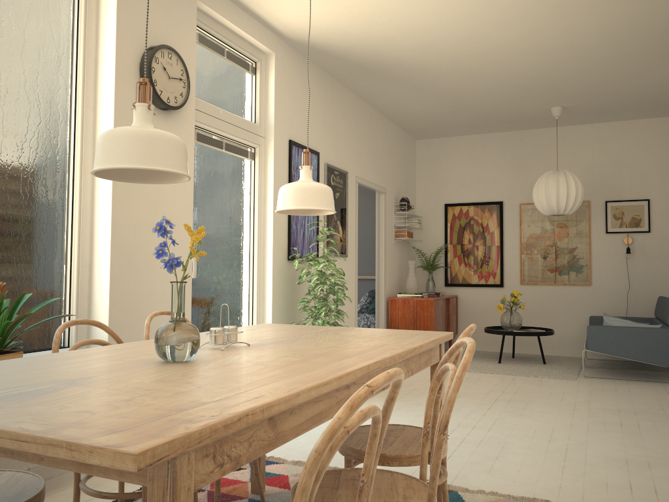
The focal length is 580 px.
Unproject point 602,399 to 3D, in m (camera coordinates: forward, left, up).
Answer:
(4.67, -2.16, -1.23)

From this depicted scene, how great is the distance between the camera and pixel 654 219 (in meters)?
6.92

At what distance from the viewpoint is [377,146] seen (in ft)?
22.1

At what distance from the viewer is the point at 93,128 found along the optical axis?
3.11 meters

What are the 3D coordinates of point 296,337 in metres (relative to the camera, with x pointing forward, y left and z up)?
(2.13, 0.14, -0.33)

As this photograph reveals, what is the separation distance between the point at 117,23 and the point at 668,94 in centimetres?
554

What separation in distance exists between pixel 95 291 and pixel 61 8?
4.82 ft

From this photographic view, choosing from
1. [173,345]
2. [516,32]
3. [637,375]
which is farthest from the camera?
[637,375]

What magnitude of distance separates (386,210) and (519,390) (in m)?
2.77

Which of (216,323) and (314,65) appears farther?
(314,65)

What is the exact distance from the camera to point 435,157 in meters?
8.07

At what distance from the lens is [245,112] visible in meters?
4.43

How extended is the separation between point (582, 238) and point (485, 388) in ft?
10.1

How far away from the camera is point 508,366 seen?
6217 millimetres

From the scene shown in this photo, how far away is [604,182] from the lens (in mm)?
7165

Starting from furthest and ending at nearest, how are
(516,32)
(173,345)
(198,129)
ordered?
(516,32) > (198,129) > (173,345)

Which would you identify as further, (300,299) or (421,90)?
(421,90)

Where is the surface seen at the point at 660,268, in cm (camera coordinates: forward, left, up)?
(687, -387, -26)

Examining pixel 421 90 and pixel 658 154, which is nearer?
pixel 421 90

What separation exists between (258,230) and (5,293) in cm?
222

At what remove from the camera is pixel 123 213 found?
122 inches

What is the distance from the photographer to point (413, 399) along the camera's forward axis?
4644mm

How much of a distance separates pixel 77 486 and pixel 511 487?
1.89 metres
